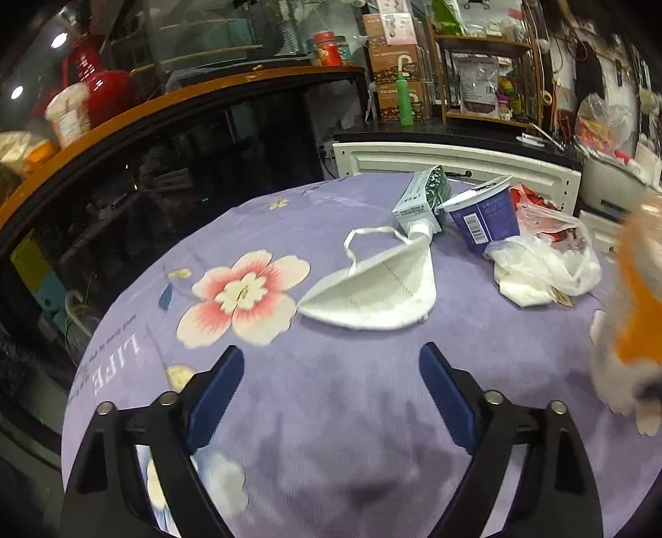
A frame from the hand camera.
Query: Along the camera's optical axis, how much farther is the spot at pixel x=206, y=154 than the spot at pixel x=511, y=109? (in m)
Result: 0.794 m.
Query: Where in the image can you see a white plastic bag? It may not be in the frame, in which case answer absent.
Result: x=545, y=264
Query: i need the depth for the spot at pixel x=200, y=217
(in m)
Result: 1.348 m.
Query: Where in the image can you see a blue yogurt cup? It may not be in the frame, in which case answer absent.
Result: x=483, y=220
Query: camera to the spot at pixel x=129, y=221 longer than camera to the green-and-white carton? Reply YES or NO. It may not be in the frame, in which case answer absent.
Result: YES.
